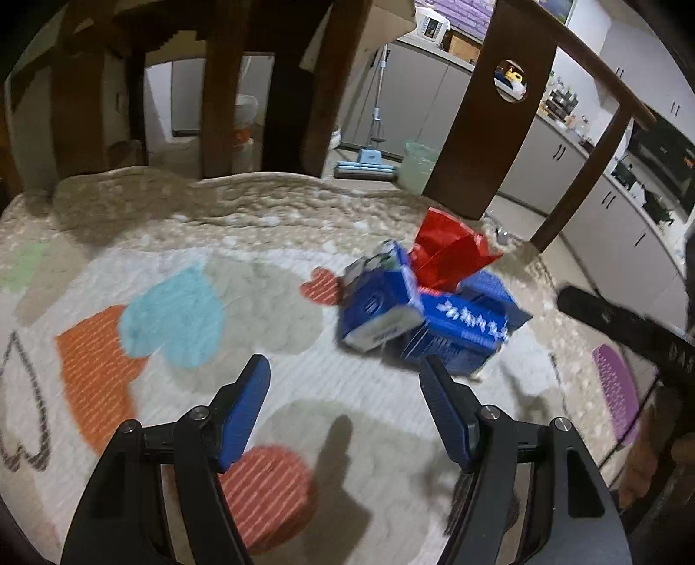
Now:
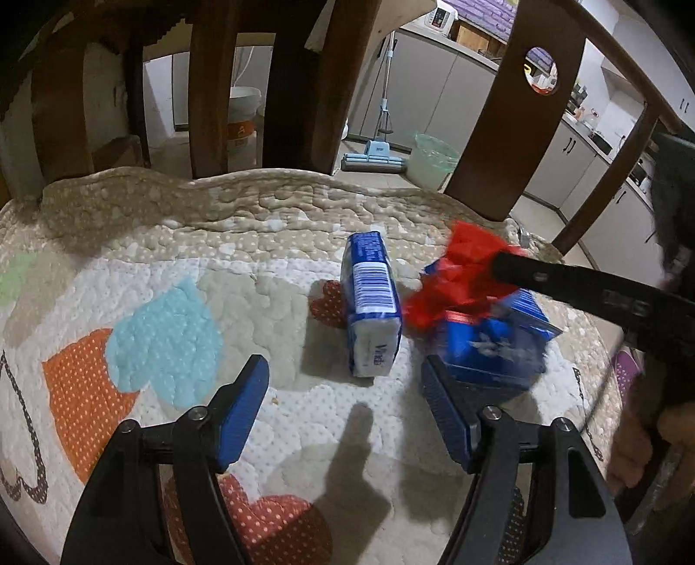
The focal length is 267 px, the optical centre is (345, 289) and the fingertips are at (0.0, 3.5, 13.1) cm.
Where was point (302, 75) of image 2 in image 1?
[297, 90]
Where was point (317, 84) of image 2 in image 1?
[309, 100]
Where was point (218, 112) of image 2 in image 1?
[227, 117]
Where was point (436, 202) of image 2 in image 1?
[415, 203]
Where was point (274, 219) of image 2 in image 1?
[271, 216]
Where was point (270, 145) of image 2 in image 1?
[269, 151]
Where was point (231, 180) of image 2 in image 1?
[235, 181]
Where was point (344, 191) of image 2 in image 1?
[332, 192]
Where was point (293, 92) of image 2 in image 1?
[289, 106]
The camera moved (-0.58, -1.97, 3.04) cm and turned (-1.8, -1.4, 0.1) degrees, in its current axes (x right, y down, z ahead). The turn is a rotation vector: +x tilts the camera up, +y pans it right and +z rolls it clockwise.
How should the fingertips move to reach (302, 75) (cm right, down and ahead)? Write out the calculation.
Same point in image 1: (297, 90)
Lens distortion: too large to triangulate
Estimated depth ≈ 15.8 cm
Right of the camera ≈ -3.4 cm
Down from the camera ≈ -16.7 cm
Offset = (right, down, depth) - fingertips = (-3.4, -16.7, 15.8) - (0.0, 3.5, 13.1) = (-3.4, -20.2, 2.7) cm
Would the fingertips close on that exact spot? no
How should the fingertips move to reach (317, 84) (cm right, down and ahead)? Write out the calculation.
Same point in image 1: (309, 100)
Lens distortion: too large to triangulate
Estimated depth ≈ 15.5 cm
Right of the camera ≈ -2.1 cm
Down from the camera ≈ -15.2 cm
Offset = (right, down, depth) - fingertips = (-2.1, -15.2, 15.5) - (0.0, 3.5, 13.1) = (-2.1, -18.7, 2.4) cm
Would the fingertips close on that exact spot? no
